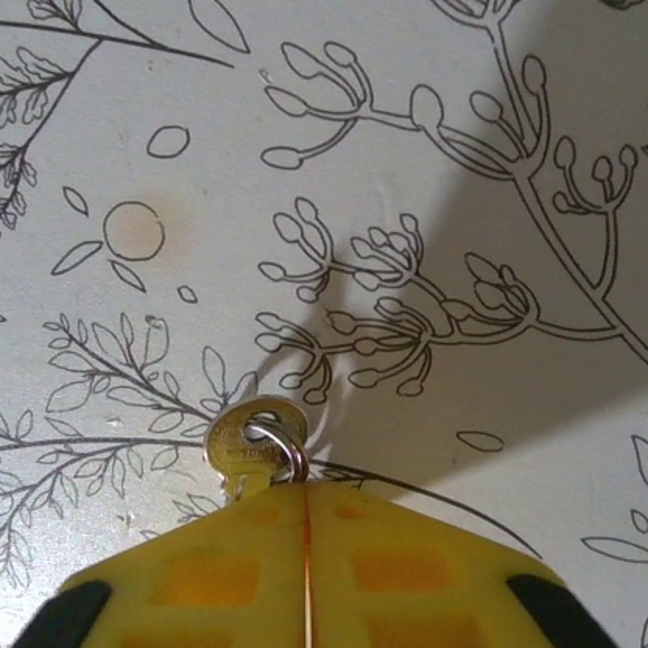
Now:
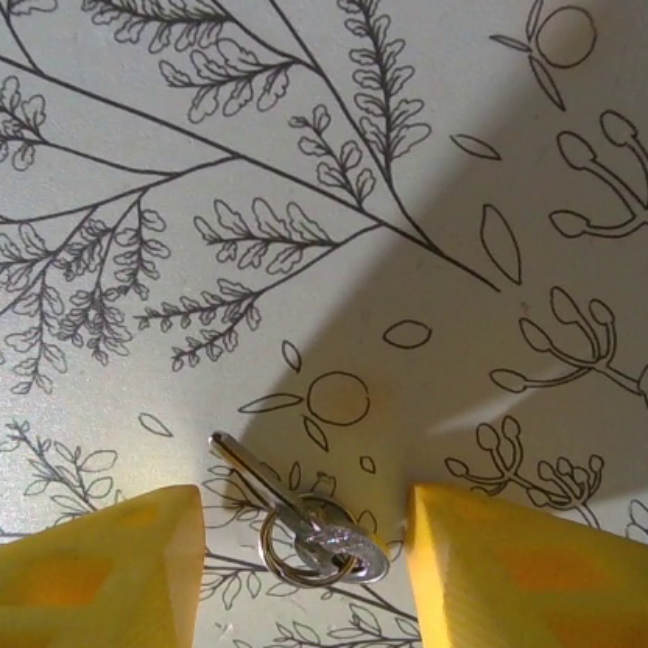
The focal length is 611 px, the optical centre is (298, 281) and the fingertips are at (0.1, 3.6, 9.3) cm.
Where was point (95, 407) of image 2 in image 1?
out of view
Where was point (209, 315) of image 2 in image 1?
out of view
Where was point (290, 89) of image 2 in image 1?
out of view
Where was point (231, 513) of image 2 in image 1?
[85, 387]
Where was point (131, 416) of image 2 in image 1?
out of view
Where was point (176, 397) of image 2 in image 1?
out of view
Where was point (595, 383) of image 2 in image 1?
[368, 133]
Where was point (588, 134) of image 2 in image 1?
out of view
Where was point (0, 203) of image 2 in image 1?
out of view
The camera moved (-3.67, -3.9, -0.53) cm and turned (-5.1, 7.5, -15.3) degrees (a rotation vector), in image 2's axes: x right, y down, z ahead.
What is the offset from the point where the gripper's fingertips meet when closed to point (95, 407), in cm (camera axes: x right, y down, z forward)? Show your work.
Same point in image 1: out of view, so can't triangulate
Estimated depth ≈ 9.1 cm
Right of the camera = (x − centre x) × depth / focal length = (95 − 298) × 9.1 / 611 = -3.0 cm
Down from the camera = (y − centre y) × depth / focal length = (407 − 281) × 9.1 / 611 = 1.9 cm
From the fingertips = (right, down, depth) − fingertips = (-3.0, 1.9, 9.1) − (0.1, 3.6, 9.3) = (-3.1, -1.7, -0.2) cm
Between the fingers? maybe
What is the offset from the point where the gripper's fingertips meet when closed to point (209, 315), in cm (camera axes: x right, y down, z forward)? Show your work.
Same point in image 1: out of view, so can't triangulate
Estimated depth ≈ 8.5 cm
Right of the camera = (x − centre x) × depth / focal length = (209 − 298) × 8.5 / 611 = -1.2 cm
Down from the camera = (y − centre y) × depth / focal length = (315 − 281) × 8.5 / 611 = 0.5 cm
From the fingertips = (right, down, depth) − fingertips = (-1.2, 0.5, 8.5) − (0.1, 3.6, 9.3) = (-1.3, -3.1, -0.8) cm
Between the fingers? no
